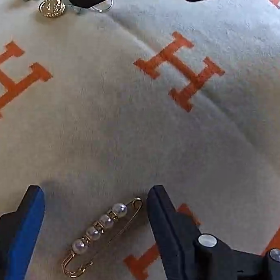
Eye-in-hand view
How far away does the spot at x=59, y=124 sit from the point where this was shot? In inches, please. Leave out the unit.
5.3
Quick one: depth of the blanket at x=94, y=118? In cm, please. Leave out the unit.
13.8
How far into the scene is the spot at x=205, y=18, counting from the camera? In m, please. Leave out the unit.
0.176
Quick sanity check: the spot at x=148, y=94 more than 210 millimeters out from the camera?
No
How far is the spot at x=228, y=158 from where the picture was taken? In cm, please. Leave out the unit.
14.4
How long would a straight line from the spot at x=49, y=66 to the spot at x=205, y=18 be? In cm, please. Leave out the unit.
12.4
